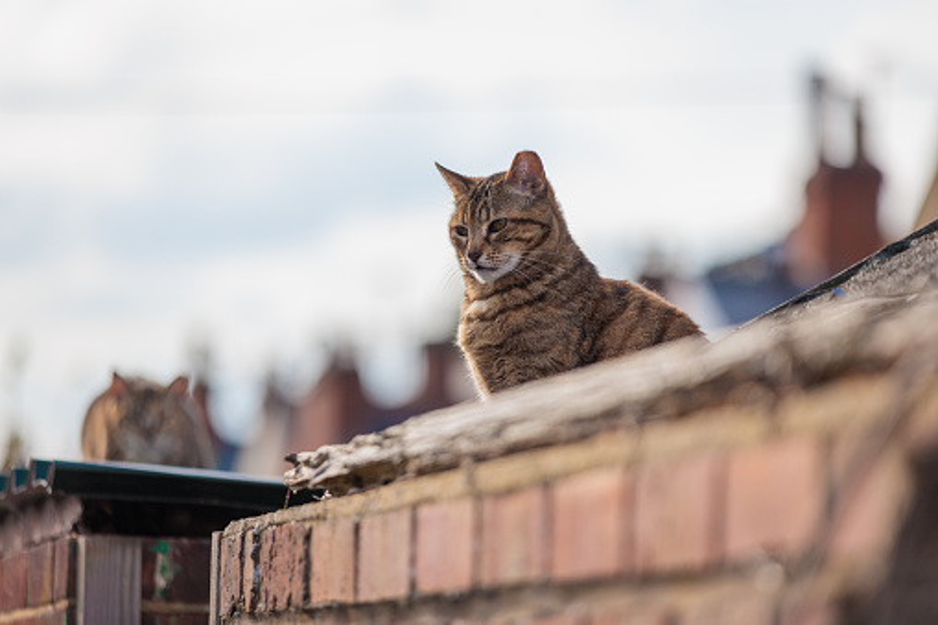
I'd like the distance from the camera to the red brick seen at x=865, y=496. About 161 centimeters from the camera.
